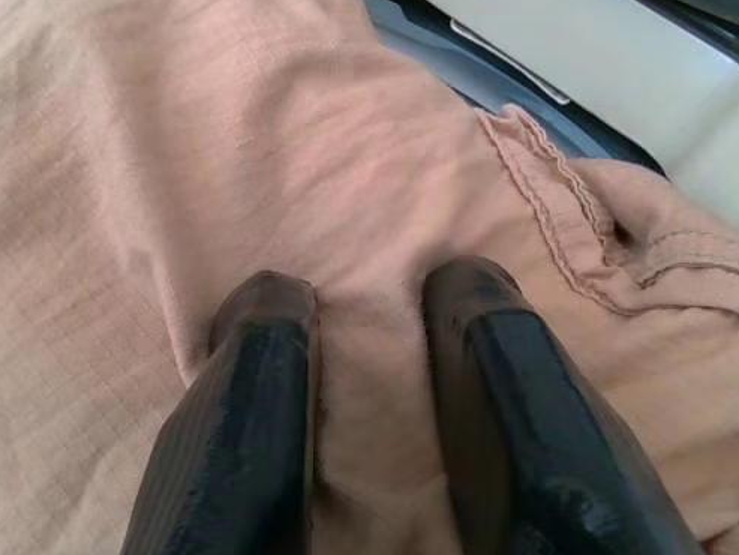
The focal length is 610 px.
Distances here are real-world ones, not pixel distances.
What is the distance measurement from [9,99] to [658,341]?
0.12 metres

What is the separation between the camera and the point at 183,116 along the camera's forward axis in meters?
0.11

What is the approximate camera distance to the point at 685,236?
11.3cm

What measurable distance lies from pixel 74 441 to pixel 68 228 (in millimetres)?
35

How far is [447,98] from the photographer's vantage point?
0.12m

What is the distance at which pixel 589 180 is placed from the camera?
0.12 m

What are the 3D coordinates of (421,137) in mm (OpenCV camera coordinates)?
(10, -26, 113)

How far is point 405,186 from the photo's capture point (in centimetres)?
10.8

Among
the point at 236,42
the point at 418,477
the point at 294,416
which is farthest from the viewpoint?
the point at 236,42

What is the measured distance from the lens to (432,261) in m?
0.10

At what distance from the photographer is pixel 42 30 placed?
4.32 inches

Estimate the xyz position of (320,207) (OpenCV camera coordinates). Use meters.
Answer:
(-0.009, -0.012, 0.107)

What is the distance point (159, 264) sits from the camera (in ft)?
0.31

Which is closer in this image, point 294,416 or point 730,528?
point 294,416

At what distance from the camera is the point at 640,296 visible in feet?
0.35

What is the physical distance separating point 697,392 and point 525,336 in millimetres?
41

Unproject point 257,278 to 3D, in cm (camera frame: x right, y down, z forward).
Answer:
(-1.7, 0.0, 9.1)

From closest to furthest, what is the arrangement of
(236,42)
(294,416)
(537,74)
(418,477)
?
(294,416) → (418,477) → (236,42) → (537,74)

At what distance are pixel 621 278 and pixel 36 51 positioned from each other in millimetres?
115

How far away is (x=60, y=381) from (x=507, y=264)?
75 mm

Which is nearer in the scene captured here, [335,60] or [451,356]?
[451,356]

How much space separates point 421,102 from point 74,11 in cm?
6.9
